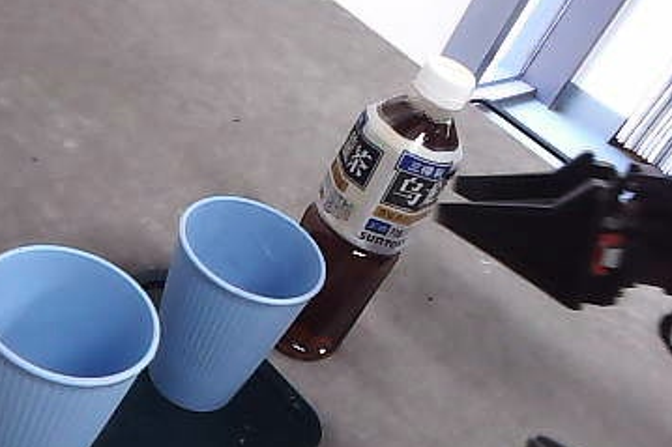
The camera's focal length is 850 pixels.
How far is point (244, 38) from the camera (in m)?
0.93
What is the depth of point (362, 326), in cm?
62.3
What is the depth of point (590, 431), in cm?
62.4
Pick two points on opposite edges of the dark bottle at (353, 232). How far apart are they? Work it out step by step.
Actual size ≈ 21.4 cm
Endpoints: (282, 350), (456, 64)
Apparent size = sqrt((456 - 282)^2 + (350 - 64)^2) = 335 px
